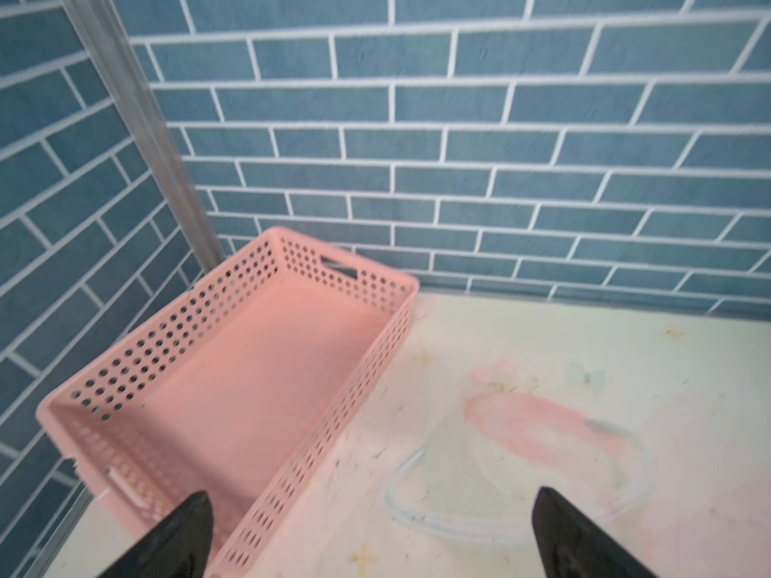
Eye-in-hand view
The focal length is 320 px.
- What is the lateral distance, with direction, from the gripper tips to the pink perforated basket at (360, 386), in millimetres?
- Left: 9 millimeters.
- what's the forward distance to the pink perforated basket at (360, 386) from the fingertips along the gripper's axis
[millimetres]
- 220 millimeters.
